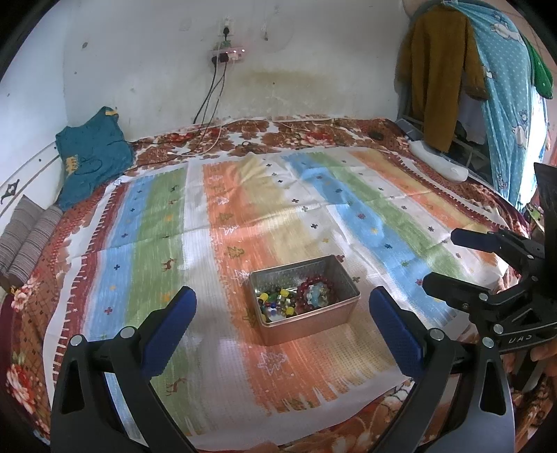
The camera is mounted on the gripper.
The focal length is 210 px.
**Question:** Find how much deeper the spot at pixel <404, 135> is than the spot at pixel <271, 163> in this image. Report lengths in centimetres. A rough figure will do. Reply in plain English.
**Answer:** The front-to-back separation from the spot at pixel <271, 163> back to the spot at pixel <404, 135> is 36 centimeters.

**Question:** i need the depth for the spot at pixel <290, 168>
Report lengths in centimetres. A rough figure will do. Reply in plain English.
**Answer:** The spot at pixel <290, 168> is at a depth of 74 centimeters.

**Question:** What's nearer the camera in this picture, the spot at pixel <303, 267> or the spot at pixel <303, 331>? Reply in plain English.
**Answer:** Of the spot at pixel <303, 267> and the spot at pixel <303, 331>, nearest the camera position is the spot at pixel <303, 331>.

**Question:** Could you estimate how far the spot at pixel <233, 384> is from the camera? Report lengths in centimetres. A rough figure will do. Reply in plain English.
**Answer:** The range from the camera to the spot at pixel <233, 384> is 22 centimeters.

